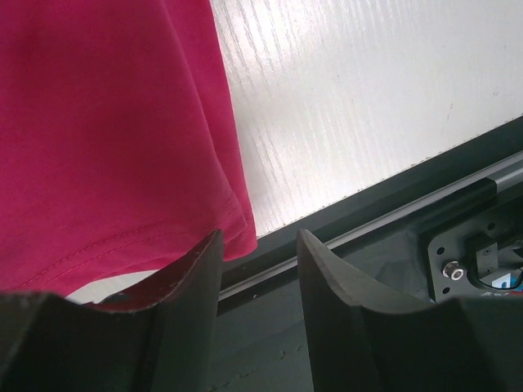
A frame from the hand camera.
The pink cloth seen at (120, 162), relative to the gripper: left side or right side? Tell me briefly.

left

How far is the pink cloth in front of your fingers, counting only the direction they point? Round it. Tell me briefly.

Estimated 1 in.

